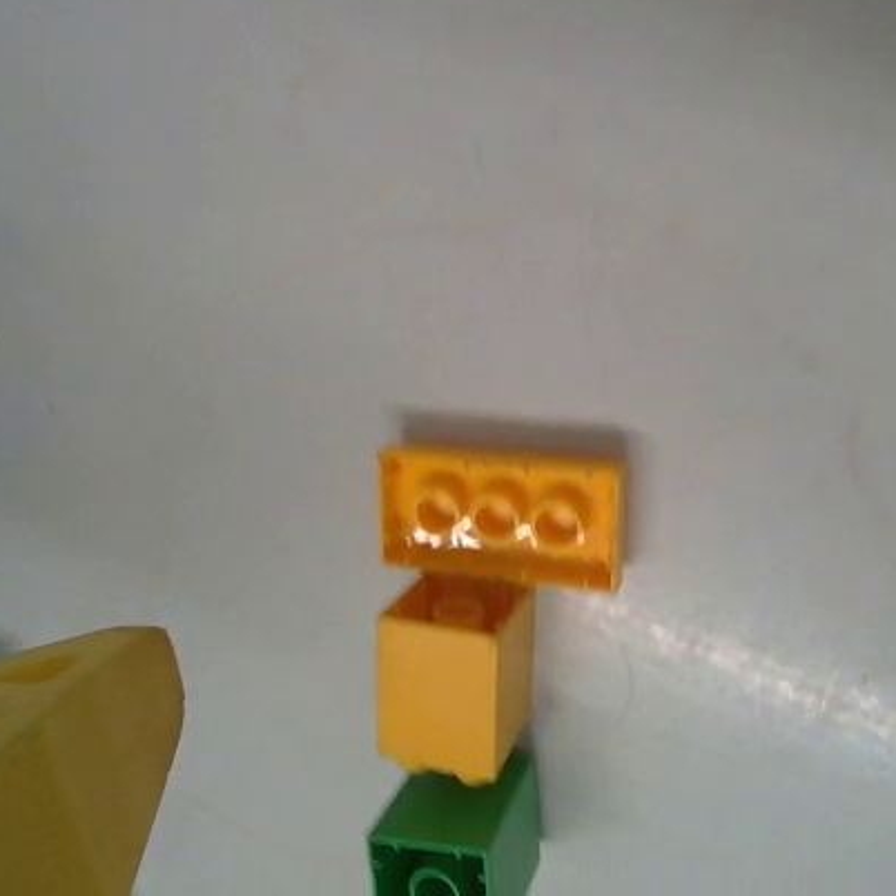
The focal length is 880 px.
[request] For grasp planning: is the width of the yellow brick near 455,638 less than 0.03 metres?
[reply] No
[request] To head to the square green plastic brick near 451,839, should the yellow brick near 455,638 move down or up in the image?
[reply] Down
